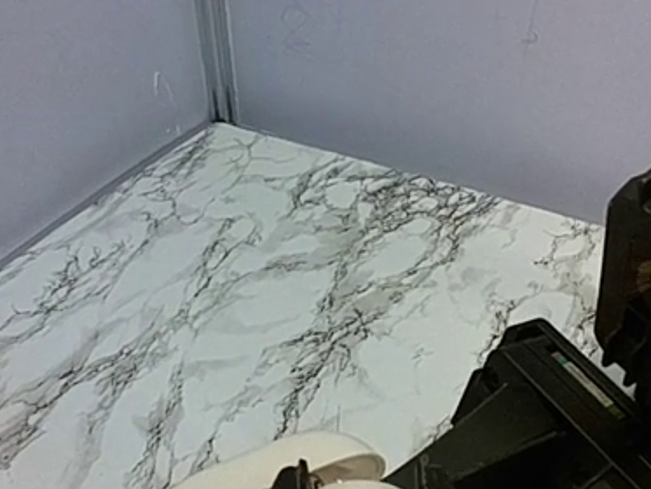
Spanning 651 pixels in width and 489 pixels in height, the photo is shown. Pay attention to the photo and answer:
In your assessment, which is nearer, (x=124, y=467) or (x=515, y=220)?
(x=124, y=467)

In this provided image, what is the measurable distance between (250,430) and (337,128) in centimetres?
48.6

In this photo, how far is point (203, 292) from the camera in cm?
56.0

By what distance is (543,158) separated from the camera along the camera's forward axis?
66.3 centimetres

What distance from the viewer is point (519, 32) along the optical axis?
1.941ft

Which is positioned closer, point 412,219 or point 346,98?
point 412,219

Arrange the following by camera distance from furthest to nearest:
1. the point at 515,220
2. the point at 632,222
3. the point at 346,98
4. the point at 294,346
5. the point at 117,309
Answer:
the point at 346,98 > the point at 515,220 > the point at 117,309 > the point at 294,346 > the point at 632,222

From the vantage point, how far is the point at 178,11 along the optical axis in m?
0.752

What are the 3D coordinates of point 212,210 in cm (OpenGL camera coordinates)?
(-13.0, 3.8, -66.7)

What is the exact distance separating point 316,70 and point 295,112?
8.3cm

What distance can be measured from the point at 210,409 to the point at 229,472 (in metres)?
0.358

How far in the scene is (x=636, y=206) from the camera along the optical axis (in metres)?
0.095

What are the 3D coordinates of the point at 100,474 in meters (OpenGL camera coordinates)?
(-0.171, -0.176, -0.405)

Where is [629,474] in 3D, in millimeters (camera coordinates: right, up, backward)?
(73, -58, -125)

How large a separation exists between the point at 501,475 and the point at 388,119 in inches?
25.78

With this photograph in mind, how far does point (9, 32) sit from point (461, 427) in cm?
62.3

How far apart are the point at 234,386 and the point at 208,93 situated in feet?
1.748

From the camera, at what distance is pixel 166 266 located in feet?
1.940

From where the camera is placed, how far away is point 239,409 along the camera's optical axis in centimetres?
45.1

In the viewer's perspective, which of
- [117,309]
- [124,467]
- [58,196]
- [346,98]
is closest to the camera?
[124,467]

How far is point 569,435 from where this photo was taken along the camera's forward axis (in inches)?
5.43

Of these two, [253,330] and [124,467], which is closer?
[124,467]

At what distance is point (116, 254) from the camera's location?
0.612 metres
